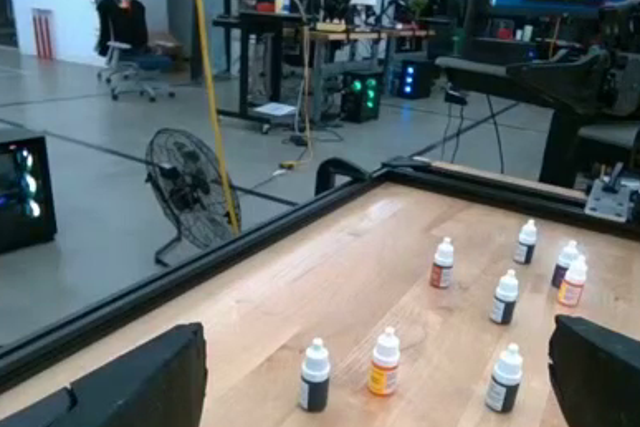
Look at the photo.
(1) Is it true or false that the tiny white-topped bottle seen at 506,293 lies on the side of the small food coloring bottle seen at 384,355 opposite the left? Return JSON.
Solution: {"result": "true"}
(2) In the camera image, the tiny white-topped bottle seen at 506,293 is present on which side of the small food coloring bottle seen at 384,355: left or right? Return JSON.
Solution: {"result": "right"}
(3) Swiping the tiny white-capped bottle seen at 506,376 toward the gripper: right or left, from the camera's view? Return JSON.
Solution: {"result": "left"}
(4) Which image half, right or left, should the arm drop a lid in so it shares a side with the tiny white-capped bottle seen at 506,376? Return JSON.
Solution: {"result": "right"}
